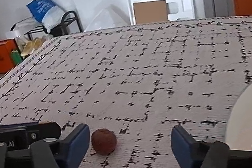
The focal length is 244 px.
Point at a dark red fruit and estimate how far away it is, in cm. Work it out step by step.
Location: (104, 141)
Opposite edges: (103, 128), (103, 155)
Size in the image = 155 − 128 = 27 px
Actual size ≈ 2.6 cm
Depth = focal length × actual size ÷ size in the image = 244 × 2.6 ÷ 27 = 23.5 cm
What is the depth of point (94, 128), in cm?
25.8
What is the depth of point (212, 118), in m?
0.230
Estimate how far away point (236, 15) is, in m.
0.574
